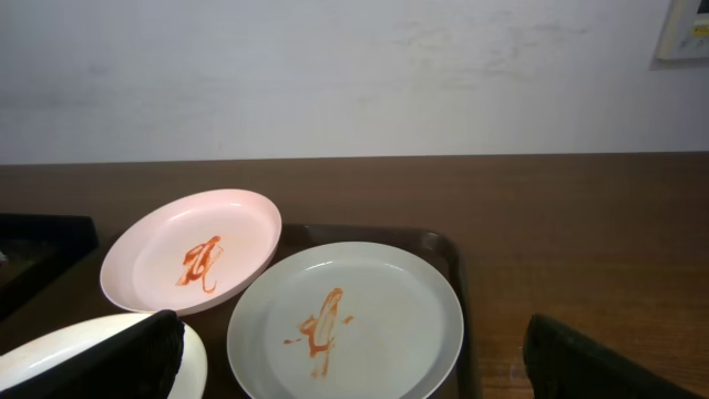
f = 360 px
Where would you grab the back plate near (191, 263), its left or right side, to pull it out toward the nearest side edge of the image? left
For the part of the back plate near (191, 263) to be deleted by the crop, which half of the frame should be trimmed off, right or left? left
